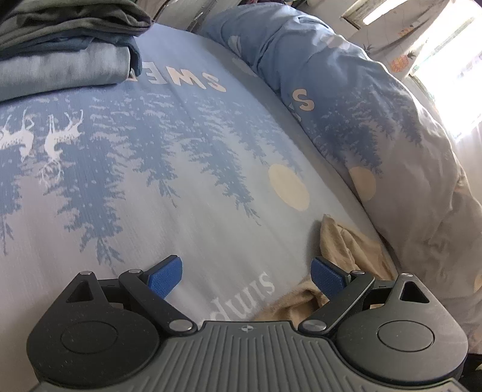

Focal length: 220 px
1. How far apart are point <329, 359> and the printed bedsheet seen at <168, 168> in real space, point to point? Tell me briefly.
Somewhere around 18.7 cm.
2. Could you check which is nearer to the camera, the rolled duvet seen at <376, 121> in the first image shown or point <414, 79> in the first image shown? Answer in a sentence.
Pretty sure it's the rolled duvet seen at <376, 121> in the first image shown.
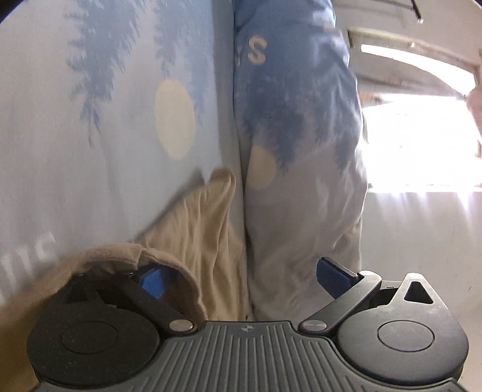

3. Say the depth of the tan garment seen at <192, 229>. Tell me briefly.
19.1 cm or so.
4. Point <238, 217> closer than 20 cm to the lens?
No
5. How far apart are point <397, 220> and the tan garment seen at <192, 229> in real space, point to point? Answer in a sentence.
I get 123.0 cm.
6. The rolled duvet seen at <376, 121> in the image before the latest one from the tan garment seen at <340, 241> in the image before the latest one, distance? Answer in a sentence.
I'd say 29.9 cm.
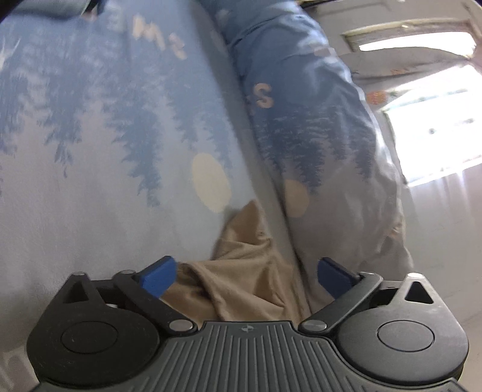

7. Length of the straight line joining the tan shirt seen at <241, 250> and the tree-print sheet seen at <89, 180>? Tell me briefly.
Just about 18.2 cm.
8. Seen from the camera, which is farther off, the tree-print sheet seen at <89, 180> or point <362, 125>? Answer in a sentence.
That would be point <362, 125>.
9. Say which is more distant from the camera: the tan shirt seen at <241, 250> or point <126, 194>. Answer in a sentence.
It's the tan shirt seen at <241, 250>.
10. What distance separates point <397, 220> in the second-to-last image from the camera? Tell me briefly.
Depth: 105.6 cm.
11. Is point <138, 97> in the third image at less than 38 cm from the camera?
Yes
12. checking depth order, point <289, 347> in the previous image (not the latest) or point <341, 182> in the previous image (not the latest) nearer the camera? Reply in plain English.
Point <289, 347> in the previous image (not the latest), by the look of it.
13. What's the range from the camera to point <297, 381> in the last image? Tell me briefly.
Depth: 3.7 cm.
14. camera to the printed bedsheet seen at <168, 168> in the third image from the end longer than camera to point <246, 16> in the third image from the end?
No
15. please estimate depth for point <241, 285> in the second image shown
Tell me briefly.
Approximately 38.5 cm.
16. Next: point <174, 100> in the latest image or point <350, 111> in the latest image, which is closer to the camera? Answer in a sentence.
Point <174, 100> in the latest image is nearer the lens.
